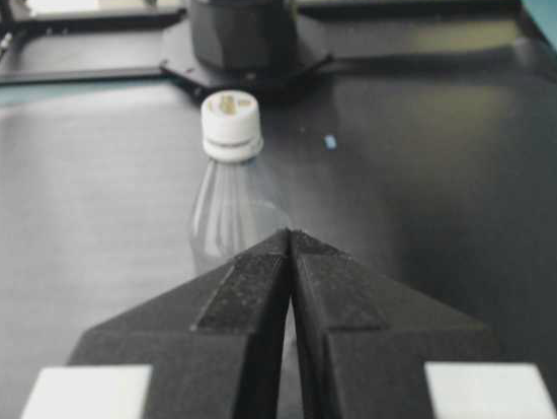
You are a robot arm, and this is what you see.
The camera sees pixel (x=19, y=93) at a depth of 0.809 metres.
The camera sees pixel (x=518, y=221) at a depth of 0.579 metres.
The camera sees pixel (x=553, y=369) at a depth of 0.456 metres.
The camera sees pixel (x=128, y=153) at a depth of 0.695 metres.
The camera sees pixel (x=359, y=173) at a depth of 0.647 metres.
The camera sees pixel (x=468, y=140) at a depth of 0.683 metres.
